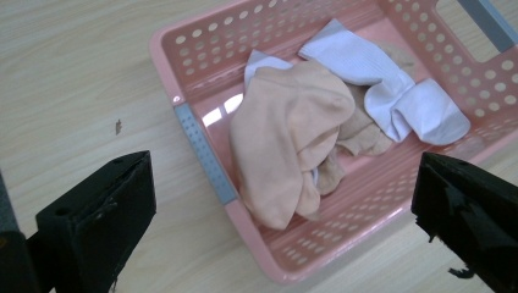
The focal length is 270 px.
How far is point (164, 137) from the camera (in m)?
0.272
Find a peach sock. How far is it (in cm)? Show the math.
Location: (287, 133)
Edges: (255, 218), (312, 61)
Apparent size = sqrt((312 - 255)**2 + (218 - 61)**2) = 167 px
Real size ~ 15.3 cm
Depth = focal length * real size / apparent size = 270 * 15.3 / 167 = 24.7 cm
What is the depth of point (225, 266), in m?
0.247
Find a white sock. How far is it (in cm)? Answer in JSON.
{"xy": [390, 92], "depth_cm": 26.8}
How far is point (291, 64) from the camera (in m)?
0.303
